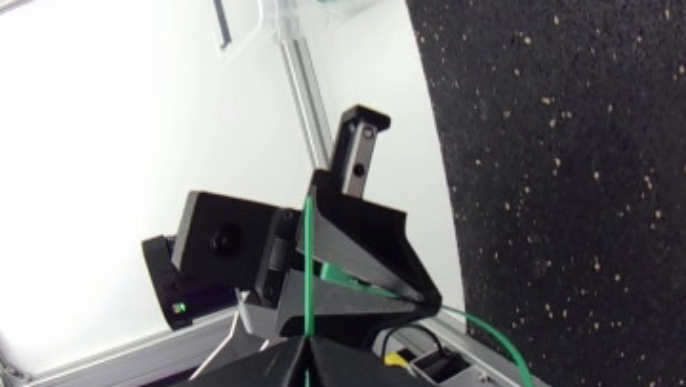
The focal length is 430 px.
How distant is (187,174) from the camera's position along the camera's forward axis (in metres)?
0.741

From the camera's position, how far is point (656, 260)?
251 millimetres

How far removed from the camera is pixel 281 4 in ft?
1.210

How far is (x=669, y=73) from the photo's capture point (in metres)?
0.206

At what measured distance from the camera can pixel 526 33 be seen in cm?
30.8

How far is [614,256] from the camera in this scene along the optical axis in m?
0.289

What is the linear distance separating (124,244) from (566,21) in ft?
2.423

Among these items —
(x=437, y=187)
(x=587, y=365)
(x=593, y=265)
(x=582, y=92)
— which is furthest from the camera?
(x=437, y=187)

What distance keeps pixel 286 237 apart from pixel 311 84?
0.592 metres

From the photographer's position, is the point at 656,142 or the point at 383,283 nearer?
the point at 383,283

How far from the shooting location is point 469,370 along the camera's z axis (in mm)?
474

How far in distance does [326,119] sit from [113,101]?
1.268 feet

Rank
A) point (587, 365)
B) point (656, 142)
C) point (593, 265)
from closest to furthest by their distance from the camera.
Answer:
point (656, 142) < point (593, 265) < point (587, 365)

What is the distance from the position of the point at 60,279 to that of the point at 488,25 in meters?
0.776

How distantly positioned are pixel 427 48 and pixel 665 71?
0.262m

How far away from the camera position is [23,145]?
24.02 inches

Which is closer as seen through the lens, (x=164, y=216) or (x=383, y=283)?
(x=383, y=283)

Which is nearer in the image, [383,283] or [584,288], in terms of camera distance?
[383,283]

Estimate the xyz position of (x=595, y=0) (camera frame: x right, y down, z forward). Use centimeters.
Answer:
(17.3, -13.4, 23.9)

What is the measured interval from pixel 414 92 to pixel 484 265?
218mm

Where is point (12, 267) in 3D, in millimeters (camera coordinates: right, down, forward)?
(-604, 124, 618)

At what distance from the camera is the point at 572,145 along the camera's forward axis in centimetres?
30.4

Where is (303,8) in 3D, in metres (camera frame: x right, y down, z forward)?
(-0.037, -0.191, 0.418)
